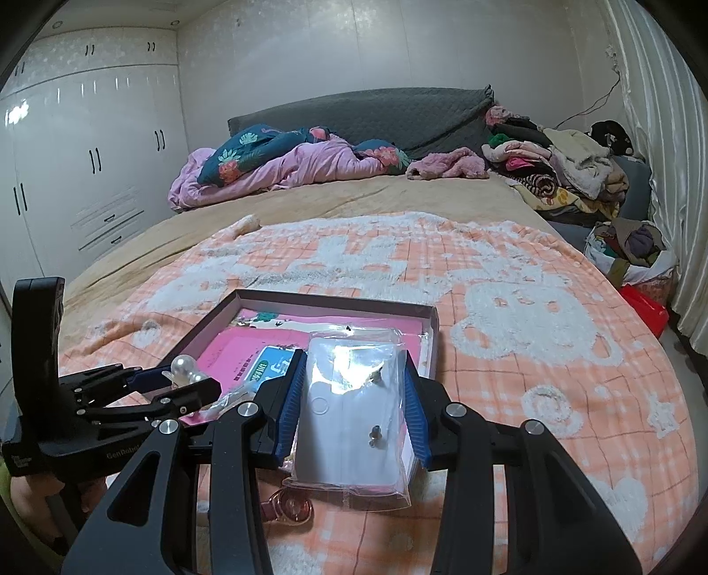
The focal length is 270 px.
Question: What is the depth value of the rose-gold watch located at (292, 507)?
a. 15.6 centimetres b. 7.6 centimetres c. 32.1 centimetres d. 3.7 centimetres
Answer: a

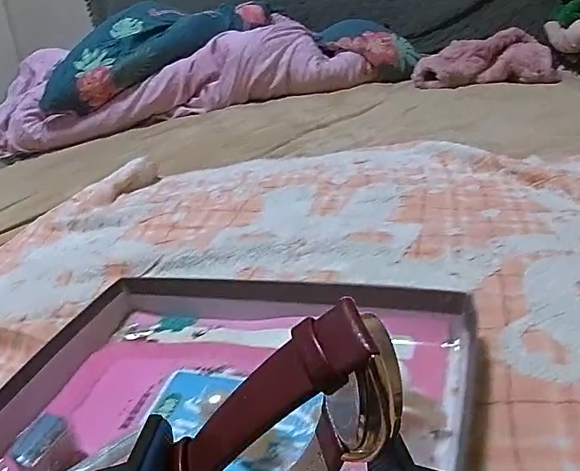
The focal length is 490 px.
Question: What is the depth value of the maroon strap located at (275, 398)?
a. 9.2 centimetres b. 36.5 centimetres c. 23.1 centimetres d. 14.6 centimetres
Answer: a

